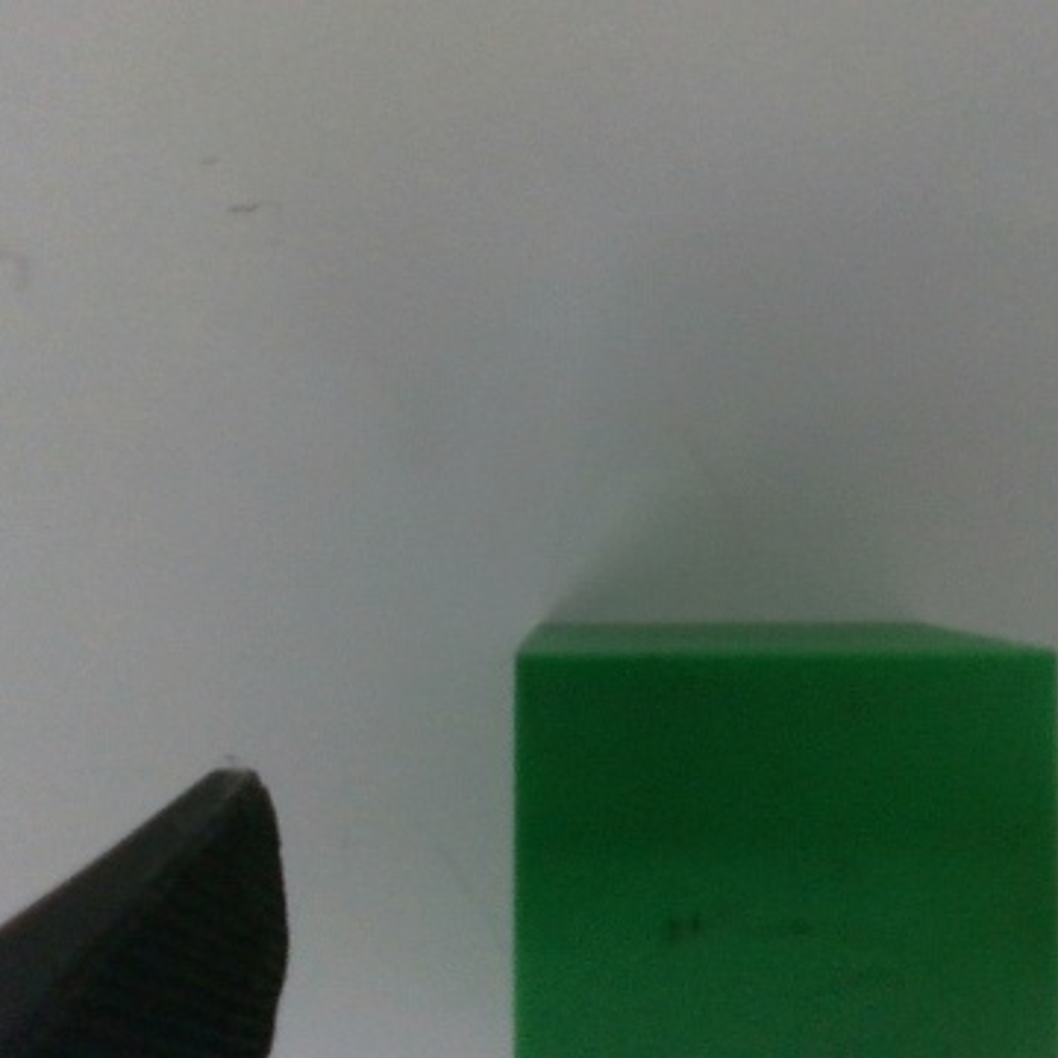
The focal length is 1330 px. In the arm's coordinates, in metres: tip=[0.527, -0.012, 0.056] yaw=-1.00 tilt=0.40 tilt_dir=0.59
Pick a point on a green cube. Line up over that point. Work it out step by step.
Green cube: at (789, 839)
Where the gripper would land: (688, 877)
Error right in the image ≈ 0.009 m
Error up in the image ≈ 0.003 m
Image right, in the arm's axes = (cos(yaw), sin(yaw)) = (cos(-1.00), sin(-1.00)) = (0.540, -0.841)
Image up, in the arm's axes = (-sin(yaw), cos(yaw)) = (0.841, 0.540)
Move = error right · image right + error up · image up = 0.009 · (0.540, -0.841) + 0.003 · (0.841, 0.540) = (0.007, -0.006) m
Target = tip + move = (0.527, -0.012) + (0.007, -0.006) = (0.534, -0.018) m
Length of the move = √(0.007² + (-0.006)²) = 0.009 m
Already lined up (within 0.02 m)? 0.009 < 0.02, so yes
